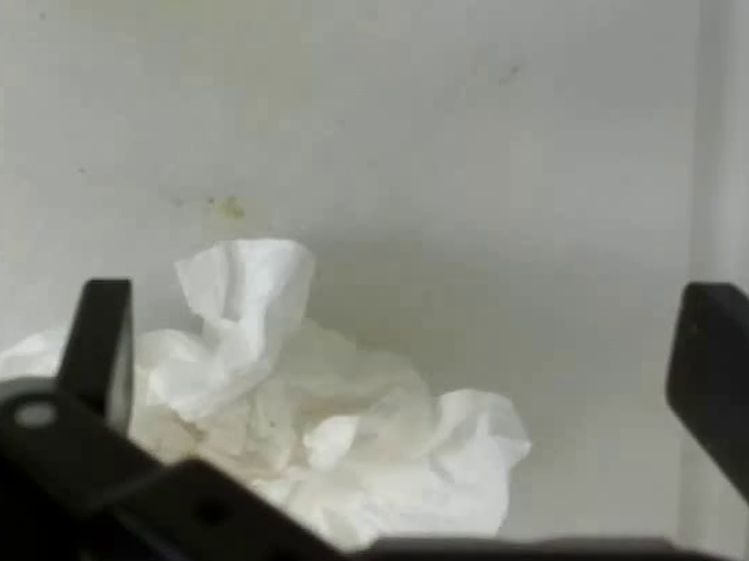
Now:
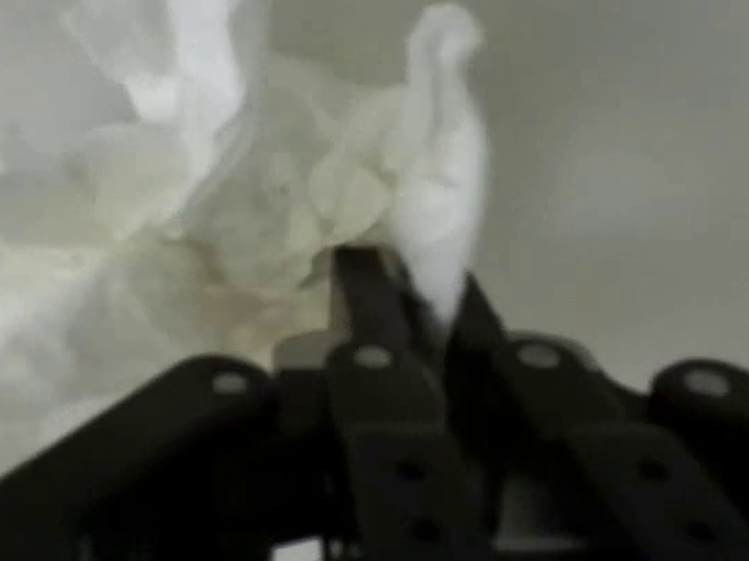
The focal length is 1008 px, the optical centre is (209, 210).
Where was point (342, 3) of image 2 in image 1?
[375, 306]
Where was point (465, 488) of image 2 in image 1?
on the gripper
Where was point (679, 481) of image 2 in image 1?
on the gripper
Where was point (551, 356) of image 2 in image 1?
on the gripper
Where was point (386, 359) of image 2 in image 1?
on the gripper
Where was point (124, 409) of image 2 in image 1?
on the gripper
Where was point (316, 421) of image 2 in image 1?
on the gripper
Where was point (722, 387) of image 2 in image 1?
on the gripper
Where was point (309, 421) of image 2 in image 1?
on the gripper
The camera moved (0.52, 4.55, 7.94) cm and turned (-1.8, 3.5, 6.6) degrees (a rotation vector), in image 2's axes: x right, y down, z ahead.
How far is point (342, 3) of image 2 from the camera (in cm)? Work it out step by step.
Match in image 1: (375, 306)
Lens distortion: small
Corrected for the turn = (375, 306) rotated by (1.8, -3.5, -6.6) degrees = (320, 258)
Shift in y = 258 - 3 = 255 px
Pixels from centre = 258 - 210 = 48 px
Depth = (focal length * move down - pixels from centre * move ahead) / shift = (1008 * 4.55 - 48 * 7.94) / 255 = (4586.4 - 381.12) / 255 = 4205.28 / 255 = 16.5 cm
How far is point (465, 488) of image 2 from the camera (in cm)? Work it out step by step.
Match in image 1: it moves with the camera, so can't triangulate
Estimated depth ≈ 9.4 cm
